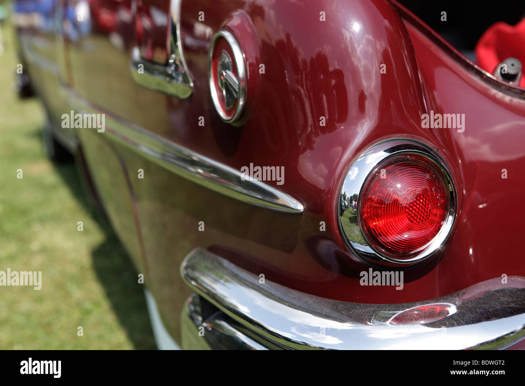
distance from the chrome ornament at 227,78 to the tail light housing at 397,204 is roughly 0.259 metres
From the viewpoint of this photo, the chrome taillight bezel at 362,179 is 0.847 metres away.
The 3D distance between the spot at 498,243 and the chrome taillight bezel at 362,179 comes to 0.201 metres.
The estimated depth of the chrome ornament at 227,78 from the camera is 0.918 metres.
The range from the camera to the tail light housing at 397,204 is 0.856 metres.
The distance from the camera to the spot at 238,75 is 0.897 metres.
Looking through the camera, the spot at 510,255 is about 0.915 metres away.
